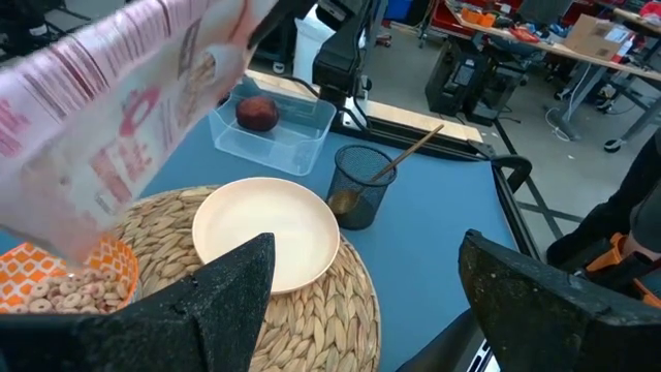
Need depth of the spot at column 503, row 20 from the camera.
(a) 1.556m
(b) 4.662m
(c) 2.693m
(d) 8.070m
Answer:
(c)
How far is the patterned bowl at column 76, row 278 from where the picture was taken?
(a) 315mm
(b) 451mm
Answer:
(a)
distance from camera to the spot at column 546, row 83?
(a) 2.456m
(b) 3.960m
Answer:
(b)
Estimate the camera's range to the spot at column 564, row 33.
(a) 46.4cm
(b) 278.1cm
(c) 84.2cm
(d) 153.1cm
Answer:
(b)
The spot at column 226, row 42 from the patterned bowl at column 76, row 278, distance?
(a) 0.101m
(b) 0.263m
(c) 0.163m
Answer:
(b)
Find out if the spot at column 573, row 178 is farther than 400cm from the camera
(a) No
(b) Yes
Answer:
(a)
